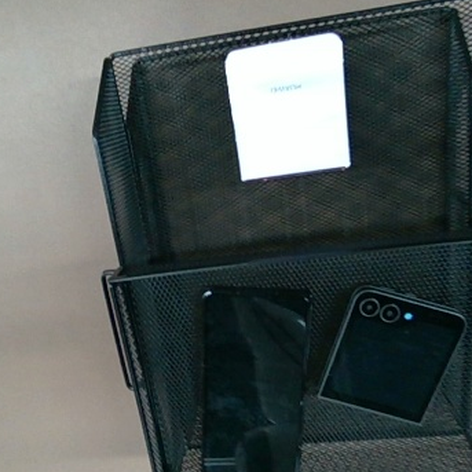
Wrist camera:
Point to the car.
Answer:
The camera can't see the car from here.
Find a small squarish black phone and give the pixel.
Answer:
(391, 357)
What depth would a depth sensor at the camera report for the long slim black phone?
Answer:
0.37 m
